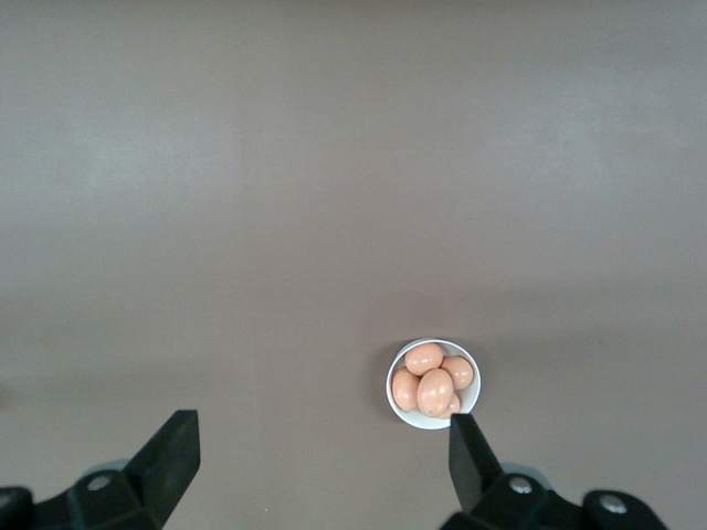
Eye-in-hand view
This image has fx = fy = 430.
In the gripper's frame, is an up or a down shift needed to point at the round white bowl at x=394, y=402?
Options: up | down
down
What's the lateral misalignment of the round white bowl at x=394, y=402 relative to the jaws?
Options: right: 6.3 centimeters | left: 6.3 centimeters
right: 6.3 centimeters
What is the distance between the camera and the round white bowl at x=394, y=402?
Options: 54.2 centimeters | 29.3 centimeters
54.2 centimeters
